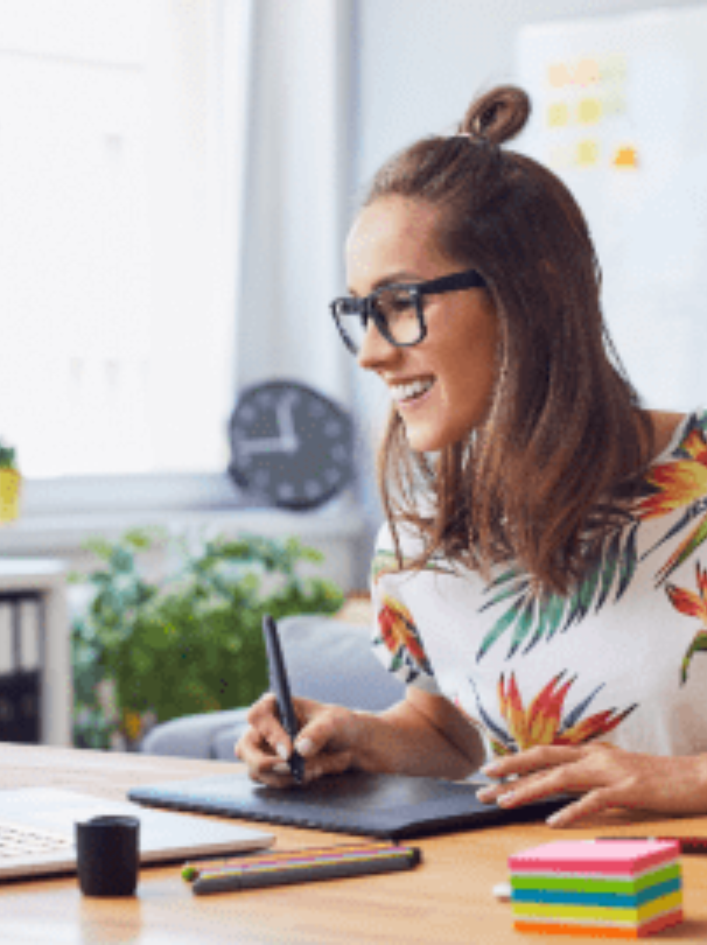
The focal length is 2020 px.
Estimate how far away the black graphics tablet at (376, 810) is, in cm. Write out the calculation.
Edges: (130, 788), (539, 818)
Physical size parallel to the image plane ≈ 28.9 cm
Apparent size = √((539 - 130)² + (818 - 788)²) = 410 px
Depth = focal length · physical size / apparent size = 2020 · 28.9 / 410 = 142.4 cm
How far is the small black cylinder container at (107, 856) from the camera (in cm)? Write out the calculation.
Edges: (107, 814), (107, 897)
Physical size parallel to the image plane ≈ 4.6 cm
Apparent size = 897 - 814 = 83 px
Depth = focal length · physical size / apparent size = 2020 · 4.6 / 83 = 112.0 cm
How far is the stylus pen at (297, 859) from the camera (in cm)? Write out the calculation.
Edges: (180, 875), (407, 847)
Physical size parallel to the image plane ≈ 13.5 cm
Apparent size = √((407 - 180)² + (875 - 847)²) = 229 px
Depth = focal length · physical size / apparent size = 2020 · 13.5 / 229 = 119.1 cm
